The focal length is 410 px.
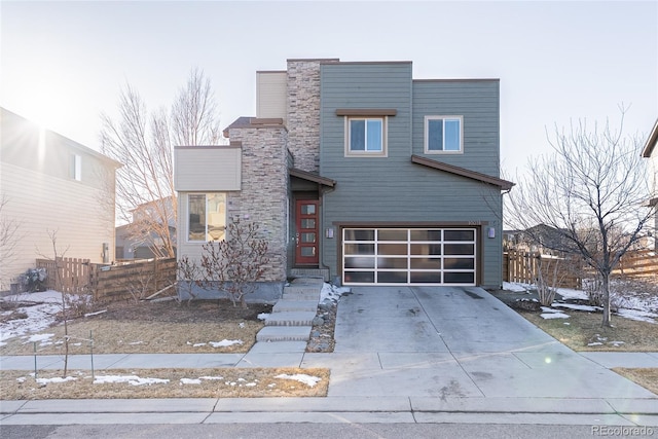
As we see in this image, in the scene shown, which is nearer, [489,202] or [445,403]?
[445,403]

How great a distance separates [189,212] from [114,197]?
8497mm

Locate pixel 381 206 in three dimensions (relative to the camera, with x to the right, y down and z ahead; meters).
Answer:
(1.86, -0.47, 14.59)

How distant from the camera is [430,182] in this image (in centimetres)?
1454

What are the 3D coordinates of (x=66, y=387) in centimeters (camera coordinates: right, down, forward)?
(-392, 250, 619)

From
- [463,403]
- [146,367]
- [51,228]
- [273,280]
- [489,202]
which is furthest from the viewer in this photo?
[51,228]

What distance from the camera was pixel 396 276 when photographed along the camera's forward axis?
14742 millimetres

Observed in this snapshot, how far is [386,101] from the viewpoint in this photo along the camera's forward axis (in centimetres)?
1474

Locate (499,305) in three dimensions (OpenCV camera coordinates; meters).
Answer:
(4.79, 2.43, 11.66)

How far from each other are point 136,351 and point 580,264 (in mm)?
13093

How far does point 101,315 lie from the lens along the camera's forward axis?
11000mm

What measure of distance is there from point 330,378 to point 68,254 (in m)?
17.6

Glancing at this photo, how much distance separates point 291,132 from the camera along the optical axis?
15.7m

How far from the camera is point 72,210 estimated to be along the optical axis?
64.6ft

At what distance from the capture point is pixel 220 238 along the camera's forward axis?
12.6 m

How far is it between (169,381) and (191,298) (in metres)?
6.21

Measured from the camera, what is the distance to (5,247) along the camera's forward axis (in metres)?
15.3

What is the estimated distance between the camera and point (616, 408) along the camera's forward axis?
5340 millimetres

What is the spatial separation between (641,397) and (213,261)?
10066mm

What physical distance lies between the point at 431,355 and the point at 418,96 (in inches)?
400

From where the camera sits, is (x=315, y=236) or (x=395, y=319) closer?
(x=395, y=319)

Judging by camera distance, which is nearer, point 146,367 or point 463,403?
point 463,403

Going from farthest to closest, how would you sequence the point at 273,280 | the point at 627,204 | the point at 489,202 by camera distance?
the point at 489,202 → the point at 273,280 → the point at 627,204
